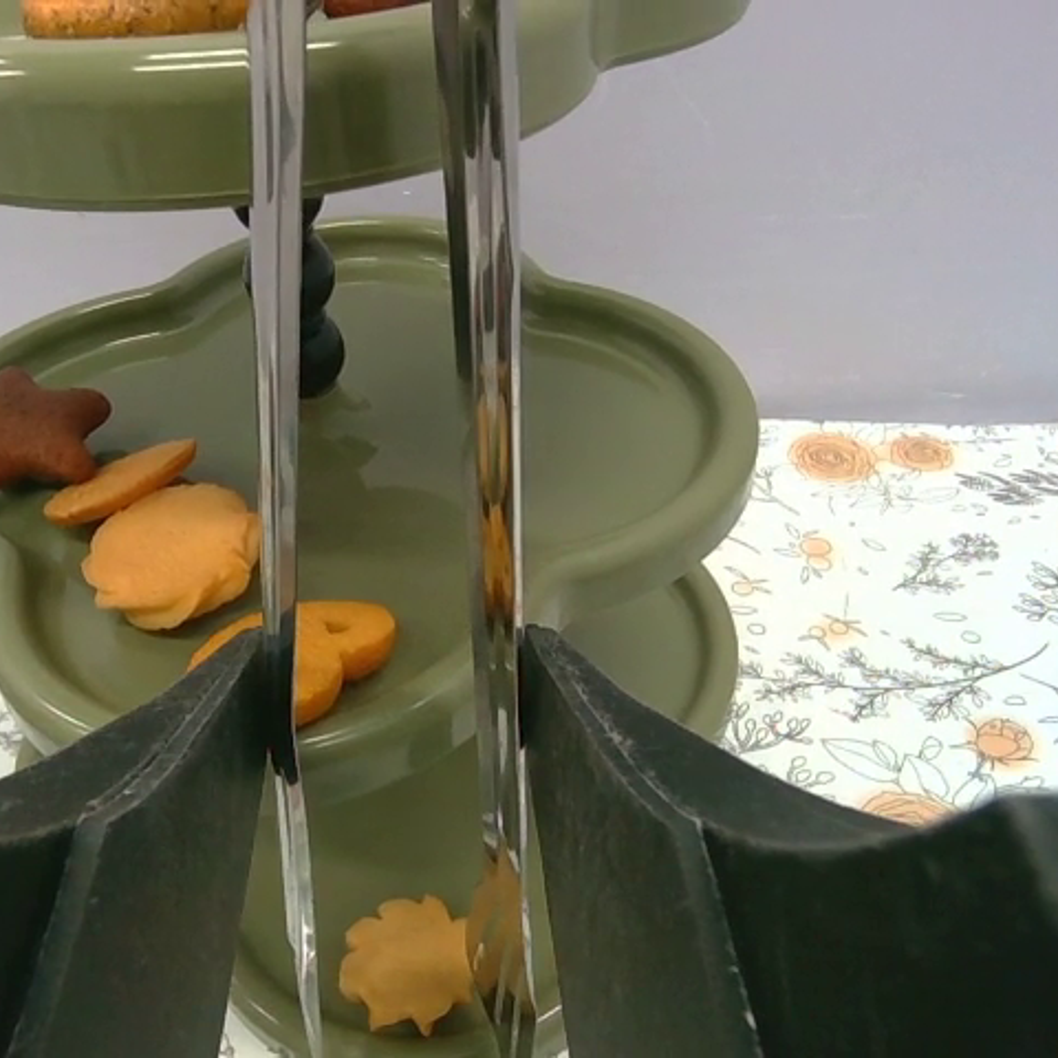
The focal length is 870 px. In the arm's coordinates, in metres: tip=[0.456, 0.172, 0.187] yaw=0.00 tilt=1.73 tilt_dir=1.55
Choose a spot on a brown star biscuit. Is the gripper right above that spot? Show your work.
Brown star biscuit: pixel (18, 430)
Spot straight below the gripper: (414, 730)
Gap right in the image ≈ -0.107 m
Gap up in the image ≈ 0.099 m
Image right, in the arm's axes = (cos(yaw), sin(yaw)) = (cos(0.00), sin(0.00)) = (1.000, 0.000)
Image up, in the arm's axes = (-sin(yaw), cos(yaw)) = (0.000, 1.000)
Move = gap right × image right + gap up × image up = -0.107 × (1.000, 0.000) + 0.099 × (0.000, 1.000) = (-0.107, 0.099) m
Target = tip + move = (0.456, 0.172) + (-0.107, 0.099) = (0.349, 0.271) m
Distance to move = √((-0.107)² + 0.099²) = 0.146 m
Lined up (within 0.02 m)? 0.146 ≥ 0.02, so no
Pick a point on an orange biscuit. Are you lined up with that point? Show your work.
Orange biscuit: pixel (122, 483)
Spot straight below the gripper: (414, 730)
Gap right in the image ≈ -0.073 m
Gap up in the image ≈ 0.075 m
Image right, in the arm's axes = (cos(yaw), sin(yaw)) = (cos(0.00), sin(0.00)) = (1.000, 0.000)
Image up, in the arm's axes = (-sin(yaw), cos(yaw)) = (0.000, 1.000)
Move = gap right × image right + gap up × image up = -0.073 × (1.000, 0.000) + 0.075 × (0.000, 1.000) = (-0.073, 0.075) m
Target = tip + move = (0.456, 0.172) + (-0.073, 0.075) = (0.383, 0.247) m
Distance to move = √((-0.073)² + 0.075²) = 0.105 m
Lined up (within 0.02 m)? 0.105 ≥ 0.02, so no
